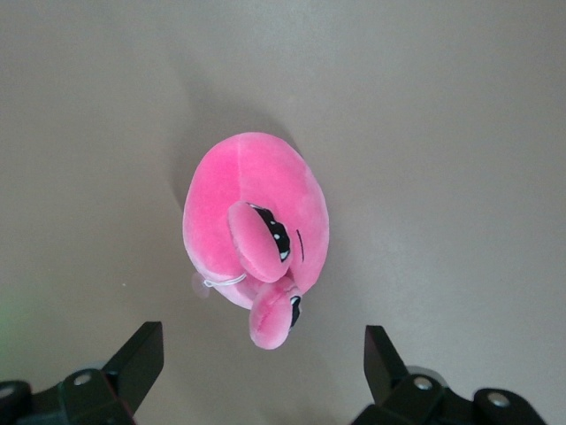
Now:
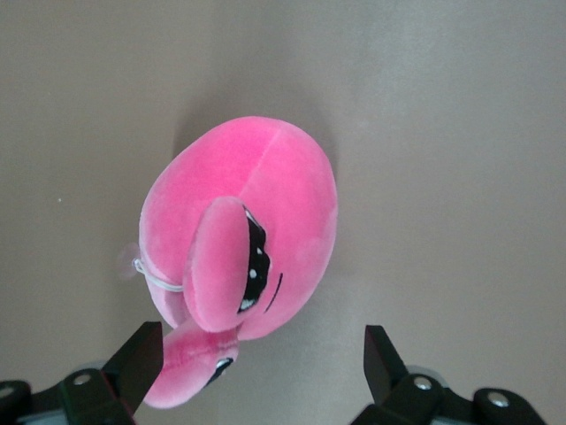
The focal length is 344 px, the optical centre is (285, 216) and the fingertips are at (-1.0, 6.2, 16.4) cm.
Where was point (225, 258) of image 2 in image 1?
[255, 234]
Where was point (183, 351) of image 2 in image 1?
[267, 304]
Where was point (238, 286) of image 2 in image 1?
[272, 246]
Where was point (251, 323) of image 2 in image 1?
[298, 272]
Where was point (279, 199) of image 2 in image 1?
[266, 186]
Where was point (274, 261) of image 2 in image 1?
[287, 224]
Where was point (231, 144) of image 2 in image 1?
[215, 172]
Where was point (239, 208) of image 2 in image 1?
[245, 205]
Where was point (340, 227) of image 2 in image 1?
[319, 178]
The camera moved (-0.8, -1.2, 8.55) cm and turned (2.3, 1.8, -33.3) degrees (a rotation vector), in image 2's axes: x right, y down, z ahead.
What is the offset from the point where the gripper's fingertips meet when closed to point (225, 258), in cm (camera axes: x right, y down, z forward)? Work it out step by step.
Match in image 1: (255, 234)
Lens distortion: small
Without the rotation = (255, 234) rotated by (-2.3, -1.8, 33.3) degrees = (236, 225)
Parallax in y = 225 - 258 = -33 px
Pixels from centre = 225 - 216 = 9 px
Depth = (focal length * move down - pixels from centre * move ahead) / parallax = (344 * (-1.2) - 9 * 8.55) / (-33) = (-412.8 - 76.95) / (-33) = -489.75 / (-33) = 14.8 cm
Right of the camera = (x - centre x) * depth / focal length = (225 - 285) * 14.8 / 344 = -2.6 cm
Down from the camera = (y - centre y) * depth / focal length = (258 - 216) * 14.8 / 344 = 1.8 cm
Offset = (right, down, depth) - fingertips = (-2.6, 1.8, 14.8) - (-1.0, 6.2, 16.4) = (-1.6, -4.4, -1.6) cm
Between the fingers? no
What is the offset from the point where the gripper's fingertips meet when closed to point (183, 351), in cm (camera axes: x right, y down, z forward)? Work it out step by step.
Match in image 1: (267, 304)
Lens distortion: small
Without the rotation = (267, 304) rotated by (-2.3, -1.8, 33.3) degrees = (207, 291)
Parallax in y = 291 - 351 = -60 px
Pixels from centre = 291 - 216 = 75 px
Depth = (focal length * move down - pixels from centre * move ahead) / parallax = (344 * (-1.2) - 75 * 8.55) / (-60) = (-412.8 - 641.25) / (-60) = -1054.05 / (-60) = 17.6 cm
Right of the camera = (x - centre x) * depth / focal length = (183 - 285) * 17.6 / 344 = -5.2 cm
Down from the camera = (y - centre y) * depth / focal length = (351 - 216) * 17.6 / 344 = 6.9 cm
Offset = (right, down, depth) - fingertips = (-5.2, 6.9, 17.6) - (-1.0, 6.2, 16.4) = (-4.2, 0.7, 1.2) cm
Between the fingers? maybe
